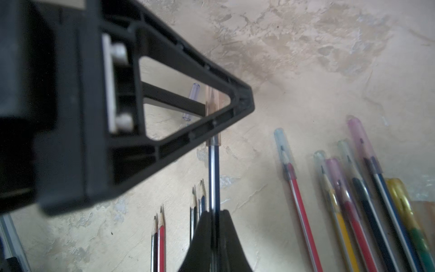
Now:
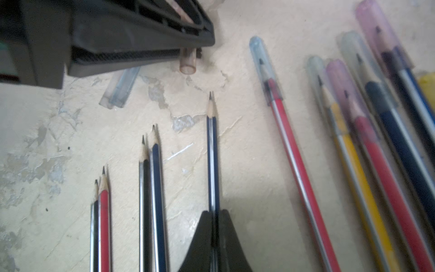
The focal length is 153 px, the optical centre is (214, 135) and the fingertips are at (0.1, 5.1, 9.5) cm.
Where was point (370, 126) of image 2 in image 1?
[355, 209]
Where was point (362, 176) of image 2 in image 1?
[348, 242]
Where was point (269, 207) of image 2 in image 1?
[285, 254]
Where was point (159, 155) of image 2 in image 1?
[205, 204]
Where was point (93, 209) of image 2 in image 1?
[153, 240]
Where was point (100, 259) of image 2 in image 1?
out of view
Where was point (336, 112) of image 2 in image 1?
[332, 195]
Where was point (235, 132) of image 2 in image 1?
[262, 195]
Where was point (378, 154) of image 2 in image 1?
[359, 229]
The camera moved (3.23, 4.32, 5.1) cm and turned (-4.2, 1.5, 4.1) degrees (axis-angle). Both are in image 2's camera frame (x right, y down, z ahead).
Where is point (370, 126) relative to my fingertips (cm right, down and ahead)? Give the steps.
Same point in image 1: (355, 209)
Lens distortion: small, but non-square pixels can throw off triangulation
Estimated depth ~ 8.0 cm
Right of the camera = (x - centre x) * depth / focal length = (370 - 214) * 8.0 / 153 = 8.2 cm
Down from the camera = (y - centre y) * depth / focal length = (126 - 135) * 8.0 / 153 = -0.5 cm
Offset = (right, down, depth) - fingertips = (8.2, -0.5, 8.0) - (0.1, 5.1, 9.5) = (8.1, -5.6, -1.5) cm
Would closing now pinch that exact spot? no
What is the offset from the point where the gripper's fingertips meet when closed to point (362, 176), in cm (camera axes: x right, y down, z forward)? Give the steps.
Same point in image 1: (348, 242)
Lens distortion: small, but non-square pixels can throw off triangulation
Estimated depth ~ 7.9 cm
Right of the camera = (x - centre x) * depth / focal length = (362 - 214) * 7.9 / 153 = 7.6 cm
Down from the camera = (y - centre y) * depth / focal length = (176 - 135) * 7.9 / 153 = 2.1 cm
Offset = (right, down, depth) - fingertips = (7.6, 2.1, 7.9) - (0.1, 5.1, 9.5) = (7.5, -3.0, -1.6) cm
Would closing now pinch that exact spot? no
